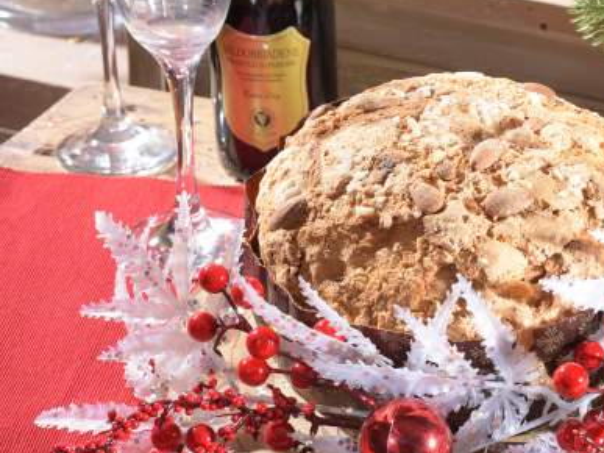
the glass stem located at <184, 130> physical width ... 1.0cm.
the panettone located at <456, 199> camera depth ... 94.9cm.
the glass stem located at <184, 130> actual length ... 9.4cm.
